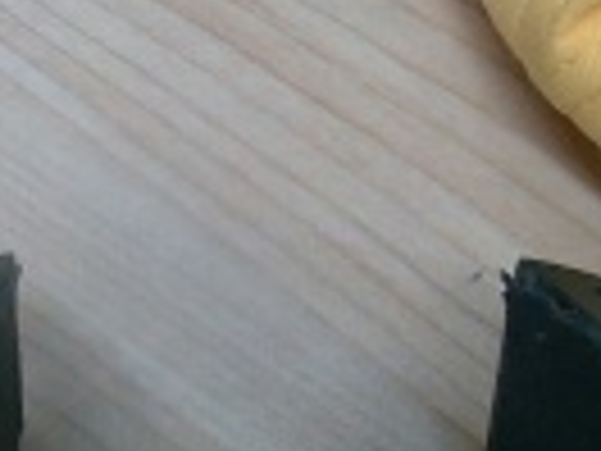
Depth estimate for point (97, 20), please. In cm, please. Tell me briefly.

Its depth is about 14.3 centimeters.

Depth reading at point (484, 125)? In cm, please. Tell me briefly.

Its depth is about 14.0 centimeters.

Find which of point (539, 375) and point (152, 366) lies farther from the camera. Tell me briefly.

point (152, 366)

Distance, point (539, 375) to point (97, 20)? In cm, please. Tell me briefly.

It's about 8.5 centimeters.

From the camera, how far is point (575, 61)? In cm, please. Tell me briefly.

I'd say 12.6 centimeters.

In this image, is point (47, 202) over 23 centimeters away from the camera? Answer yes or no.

no

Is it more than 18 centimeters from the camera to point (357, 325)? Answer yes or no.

no

